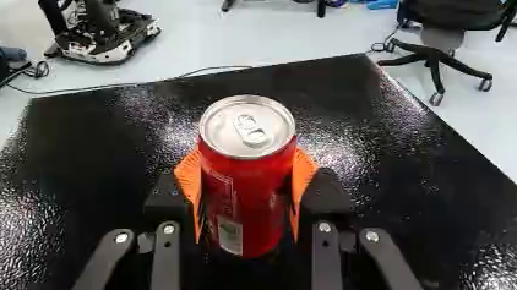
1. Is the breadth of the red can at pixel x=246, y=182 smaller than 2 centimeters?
no
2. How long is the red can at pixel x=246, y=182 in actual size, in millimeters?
The overall length of the red can at pixel x=246, y=182 works out to 110 millimeters.
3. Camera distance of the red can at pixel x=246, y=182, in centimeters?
The red can at pixel x=246, y=182 is at a depth of 15.8 centimeters.
